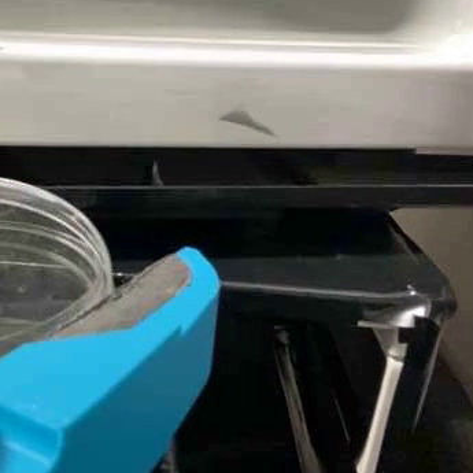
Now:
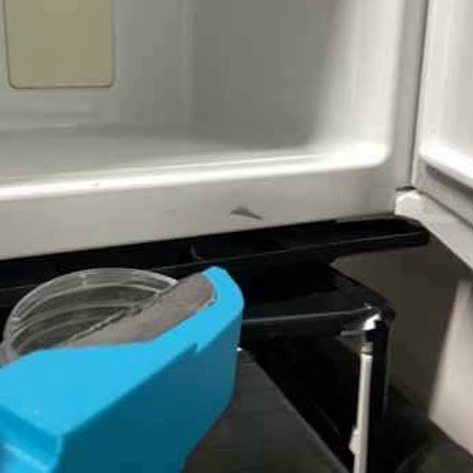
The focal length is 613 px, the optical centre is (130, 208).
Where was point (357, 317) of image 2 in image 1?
[391, 304]
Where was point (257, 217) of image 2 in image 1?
[264, 130]
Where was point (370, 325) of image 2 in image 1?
[408, 322]
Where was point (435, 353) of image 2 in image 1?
out of view
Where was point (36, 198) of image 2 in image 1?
out of view
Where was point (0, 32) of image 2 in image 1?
out of view
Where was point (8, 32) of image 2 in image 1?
out of view
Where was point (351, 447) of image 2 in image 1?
[357, 468]
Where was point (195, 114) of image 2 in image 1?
out of view
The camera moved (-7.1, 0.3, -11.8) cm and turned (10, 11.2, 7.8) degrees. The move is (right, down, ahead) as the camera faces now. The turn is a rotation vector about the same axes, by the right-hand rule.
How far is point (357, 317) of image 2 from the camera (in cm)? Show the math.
Same point in image 1: (391, 304)
Lens distortion: small
With the camera's turn undone = (391, 304) rotated by (-10, -11.2, -7.8) degrees = (283, 380)
Parallax in x = 283 - 357 = -74 px
Pixels from centre = 283 - 130 = 153 px
Depth = (focal length * move right - pixels from centre * move ahead) / parallax = (613 * (-7.1) - 153 * (-11.8)) / (-74) = (-4352.3 - (-1805.4)) / (-74) = -2546.9 / (-74) = 34.4 cm
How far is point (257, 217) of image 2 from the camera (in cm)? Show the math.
Same point in image 1: (264, 130)
Lens distortion: small
With the camera's turn undone = (264, 130) rotated by (-10, -11.2, -7.8) degrees = (137, 229)
Parallax in x = 137 - 257 = -120 px
Pixels from centre = 137 - 130 = 7 px
Depth = (focal length * move right - pixels from centre * move ahead) / parallax = (613 * (-7.1) - 7 * (-11.8)) / (-120) = (-4352.3 - (-82.6)) / (-120) = -4269.7 / (-120) = 35.6 cm
